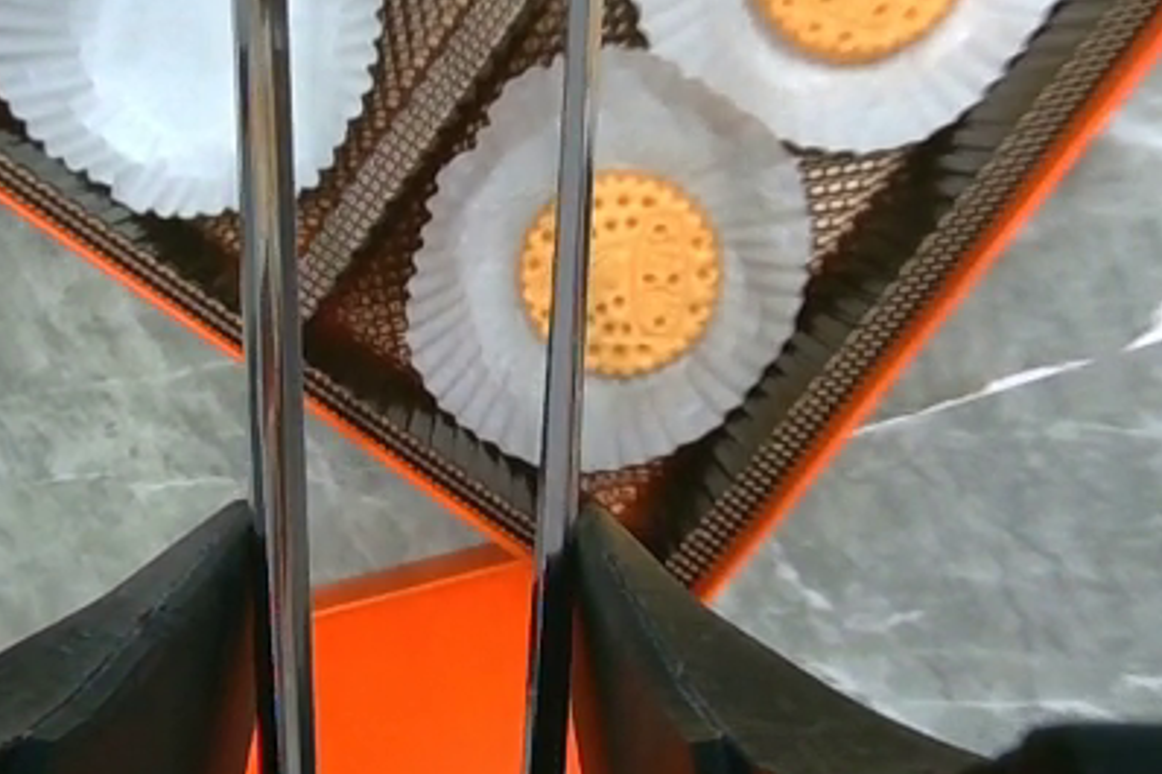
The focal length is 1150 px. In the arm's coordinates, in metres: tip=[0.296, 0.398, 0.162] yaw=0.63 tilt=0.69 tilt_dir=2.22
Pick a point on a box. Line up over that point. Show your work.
Box: at (433, 71)
Where the gripper would land: (447, 365)
Gap right in the picture ≈ -0.002 m
Gap up in the picture ≈ 0.065 m
Picture right, in the arm's axes = (cos(yaw), sin(yaw)) = (cos(0.63), sin(0.63)) = (0.808, 0.589)
Picture up, in the arm's axes = (-sin(yaw), cos(yaw)) = (-0.589, 0.808)
Move = gap right × picture right + gap up × picture up = -0.002 × (0.808, 0.589) + 0.065 × (-0.589, 0.808) = (-0.040, 0.051) m
Target = tip + move = (0.296, 0.398) + (-0.040, 0.051) = (0.256, 0.449) m
Distance to move = √((-0.040)² + 0.051²) = 0.065 m
Lined up already (within 0.02 m)? 0.065 ≥ 0.02, so no
